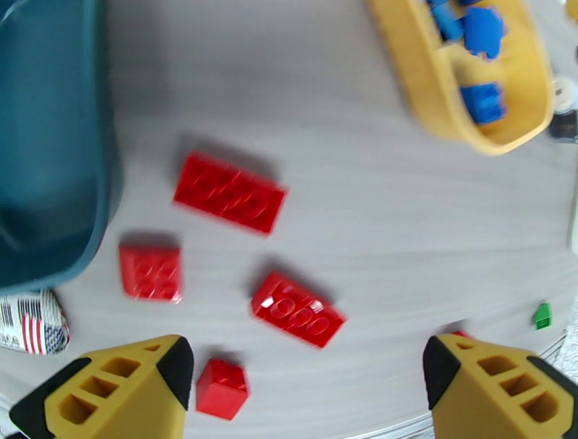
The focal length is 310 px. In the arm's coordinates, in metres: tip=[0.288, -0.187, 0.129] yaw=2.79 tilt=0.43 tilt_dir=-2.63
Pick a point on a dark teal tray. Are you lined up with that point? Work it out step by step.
Dark teal tray: pixel (50, 144)
Going straight down, the gripper lands at: (248, 256)
Error right in the image ≈ -0.147 m
Error up in the image ≈ 0.085 m
Image right, in the arm's axes = (cos(yaw), sin(yaw)) = (cos(2.79), sin(2.79)) = (-0.939, 0.344)
Image up, in the arm's axes = (-sin(yaw), cos(yaw)) = (-0.344, -0.939)
Move = error right × image right + error up × image up = -0.147 × (-0.939, 0.344) + 0.085 × (-0.344, -0.939) = (0.109, -0.130) m
Target = tip + move = (0.288, -0.187) + (0.109, -0.130) = (0.397, -0.317) m
Distance to move = √(0.109² + (-0.130)²) = 0.170 m
Lined up (within 0.02 m)? 0.170 ≥ 0.02, so no
